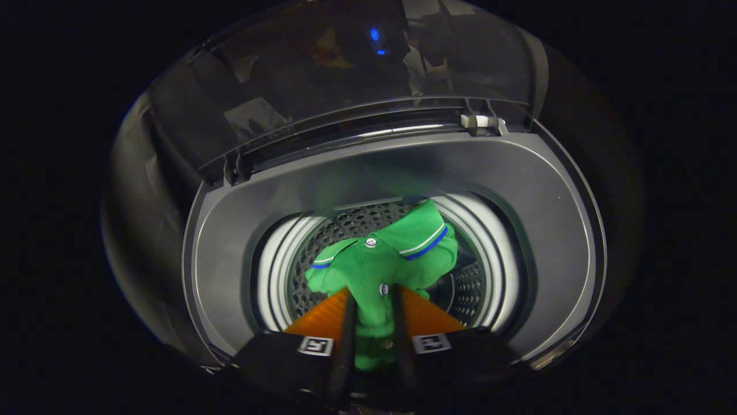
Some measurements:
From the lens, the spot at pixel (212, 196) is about 13.4 cm away.
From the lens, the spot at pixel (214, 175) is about 14.4 cm away.
